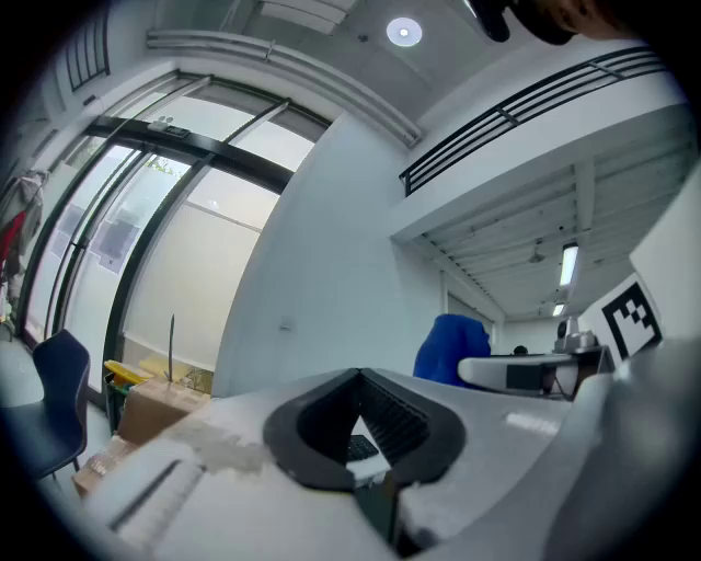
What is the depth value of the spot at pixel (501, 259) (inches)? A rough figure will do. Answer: 77 inches
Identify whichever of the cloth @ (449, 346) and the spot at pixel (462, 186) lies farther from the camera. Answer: the spot at pixel (462, 186)
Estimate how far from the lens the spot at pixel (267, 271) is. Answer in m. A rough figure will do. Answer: 1.03 meters
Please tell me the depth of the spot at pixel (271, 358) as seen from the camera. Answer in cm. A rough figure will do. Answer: 92 centimeters
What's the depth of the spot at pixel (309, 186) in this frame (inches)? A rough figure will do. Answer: 53 inches
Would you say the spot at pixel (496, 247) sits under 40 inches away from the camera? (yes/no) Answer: no
